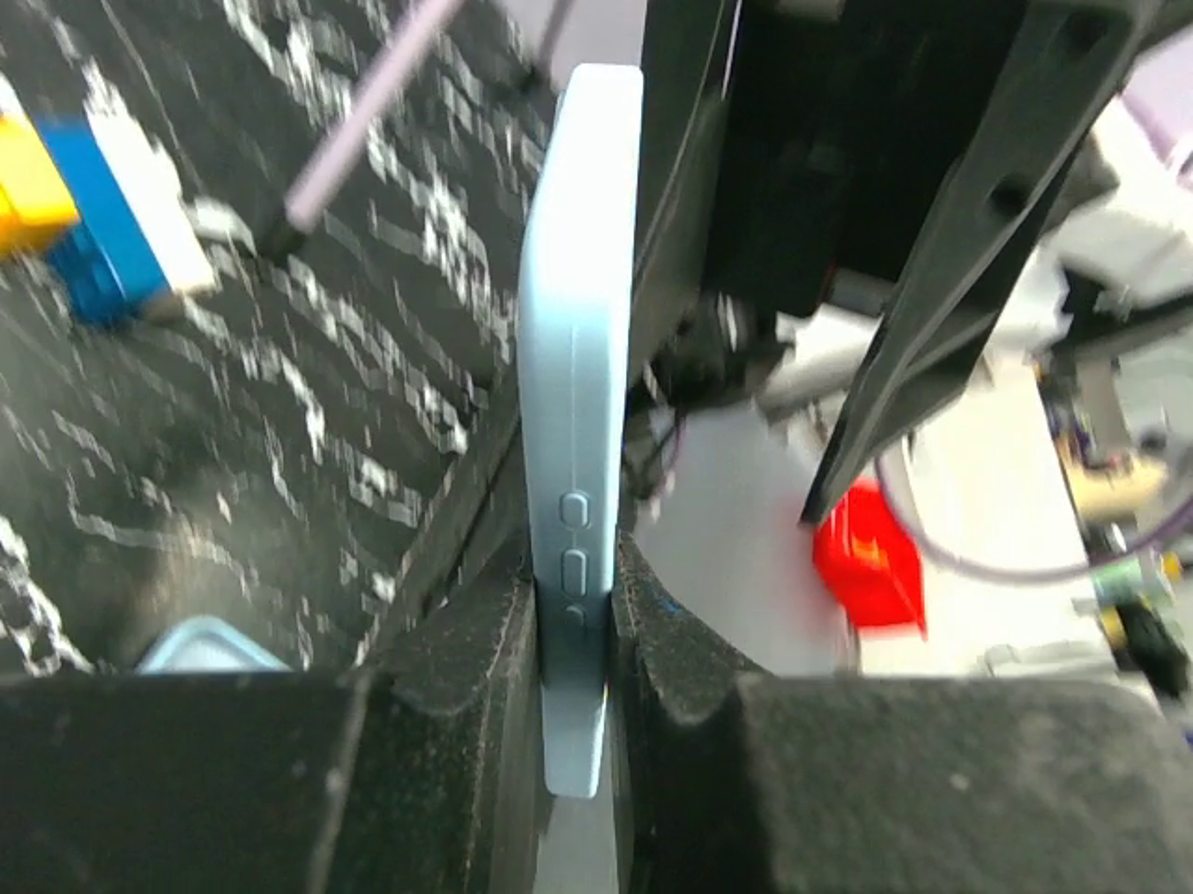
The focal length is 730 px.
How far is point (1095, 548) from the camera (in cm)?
232.8
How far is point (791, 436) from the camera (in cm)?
88.6
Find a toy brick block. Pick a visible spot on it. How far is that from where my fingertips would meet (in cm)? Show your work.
Where the fingertips would meet: at (573, 542), depth ~ 14.9 cm
Toy brick block: at (40, 213), depth ~ 24.6 cm
Forward = object depth - fingertip depth = 24.6 - 14.9 = 9.7 cm
Right of the fingertips ~ -18.3 cm
Down from the fingertips ~ -10.0 cm
Straight-line distance = sqrt(forward**2 + right**2 + down**2) = sqrt(9.7**2 + (-18.3)**2 + (-10.0)**2) = 23.0 cm
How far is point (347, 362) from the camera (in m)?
0.376
